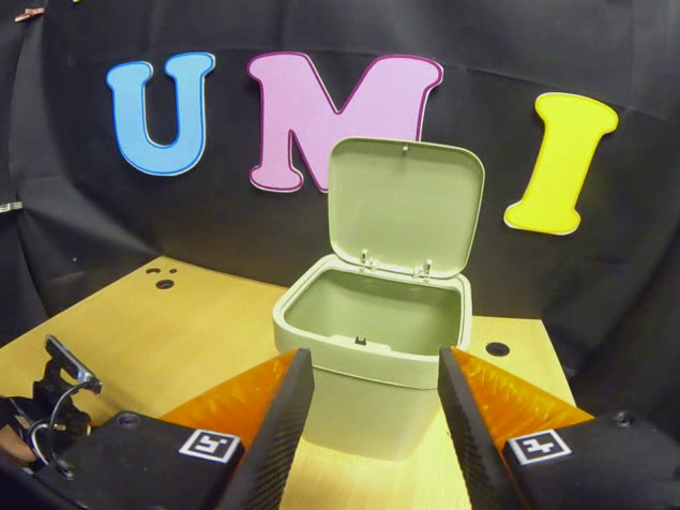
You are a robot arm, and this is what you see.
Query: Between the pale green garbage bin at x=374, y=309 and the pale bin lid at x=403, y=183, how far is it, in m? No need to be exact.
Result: ~0.23 metres
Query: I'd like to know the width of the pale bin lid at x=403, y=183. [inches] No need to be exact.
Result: ~8 inches
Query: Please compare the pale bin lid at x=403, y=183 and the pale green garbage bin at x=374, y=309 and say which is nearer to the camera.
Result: the pale bin lid
